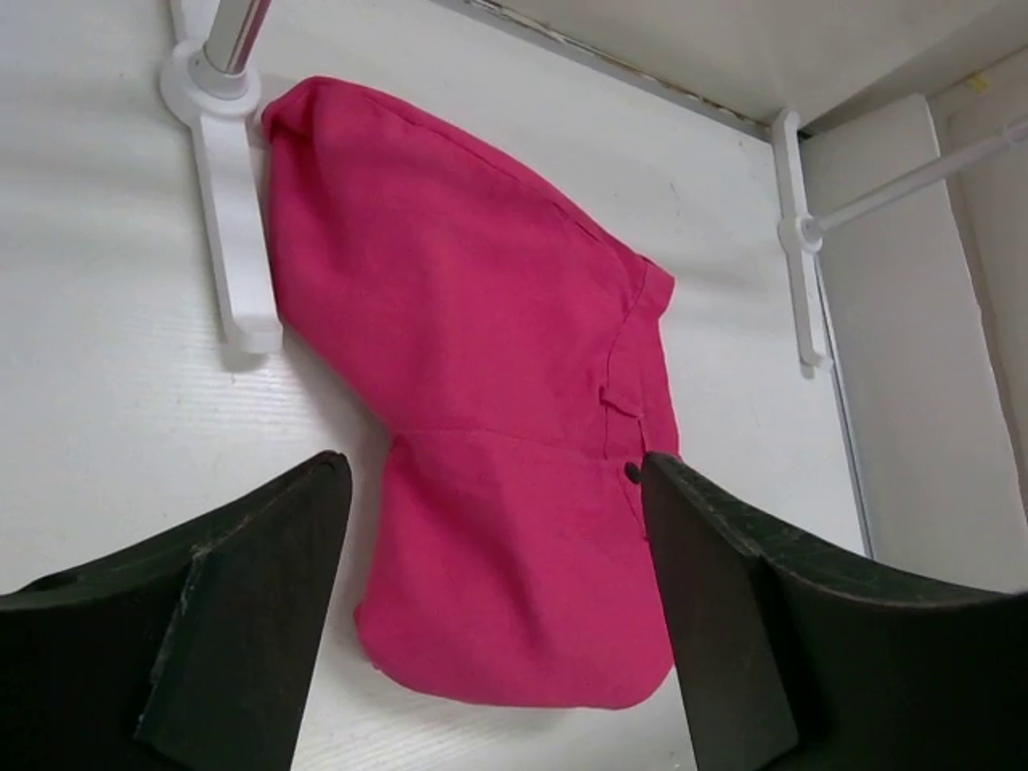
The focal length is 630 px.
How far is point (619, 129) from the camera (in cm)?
68.0
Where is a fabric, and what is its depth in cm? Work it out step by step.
Position in the image: (479, 312)
Edges: (466, 134), (483, 702)
Size in the image = √((483 - 466)² + (702 - 134)²) = 568 px
Actual size ≈ 40.4 cm
Distance = focal length · actual size / size in the image = 630 · 40.4 / 568 = 44.8 cm
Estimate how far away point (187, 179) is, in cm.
41.0
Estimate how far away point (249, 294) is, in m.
0.399
